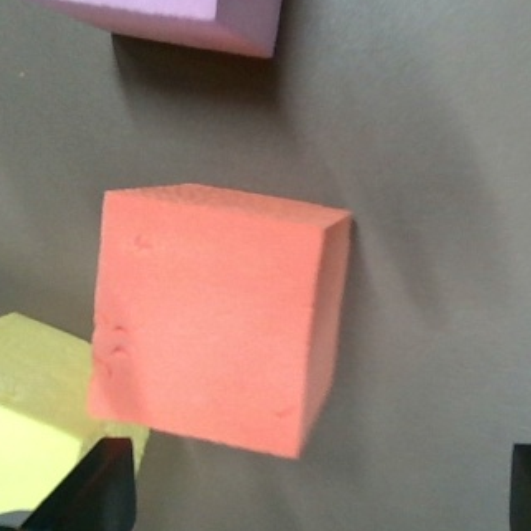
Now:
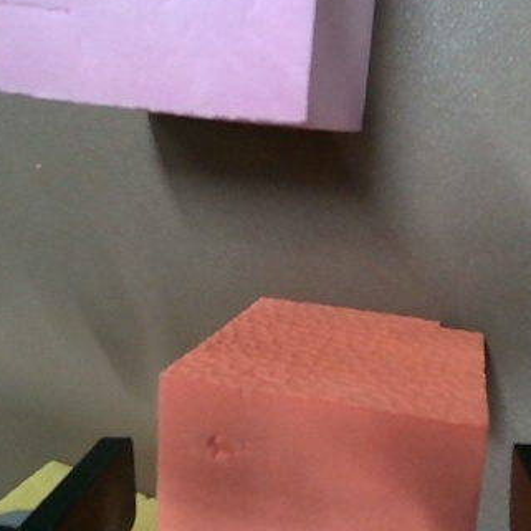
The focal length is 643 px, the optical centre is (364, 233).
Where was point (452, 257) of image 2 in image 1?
[335, 157]
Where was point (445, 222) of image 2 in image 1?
[331, 131]
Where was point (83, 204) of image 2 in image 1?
[56, 105]
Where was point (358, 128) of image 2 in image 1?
[269, 54]
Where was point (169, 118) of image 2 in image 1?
[127, 38]
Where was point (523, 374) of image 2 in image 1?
[384, 249]
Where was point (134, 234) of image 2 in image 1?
[95, 130]
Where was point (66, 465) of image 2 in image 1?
[26, 316]
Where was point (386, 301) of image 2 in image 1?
[284, 190]
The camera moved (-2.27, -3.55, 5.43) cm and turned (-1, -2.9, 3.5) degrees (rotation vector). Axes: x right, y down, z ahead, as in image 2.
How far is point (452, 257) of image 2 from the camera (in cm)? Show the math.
In image 1: (335, 157)
Lens distortion: small
Corrected for the turn = (335, 157) rotated by (1, 2.9, -3.5) degrees = (363, 147)
Shift in y = 147 − 257 = -110 px
Pixels from centre = 147 − 233 = -86 px
Depth = (focal length × move down − pixels from centre × move ahead) / shift = (643 × (-3.55) − (-86) × 5.43) / (-110) = (-2282.65 − (-466.98)) / (-110) = -1815.67 / (-110) = 16.5 cm
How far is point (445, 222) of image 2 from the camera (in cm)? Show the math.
In image 1: (331, 131)
Lens distortion: small
Corrected for the turn = (331, 131) rotated by (1, 2.9, -3.5) degrees = (357, 121)
Shift in y = 121 − 222 = -101 px
Pixels from centre = 121 − 233 = -112 px
Depth = (focal length × move down − pixels from centre × move ahead) / shift = (643 × (-3.55) − (-112) × 5.43) / (-101) = (-2282.65 − (-608.16)) / (-101) = -1674.49 / (-101) = 16.6 cm
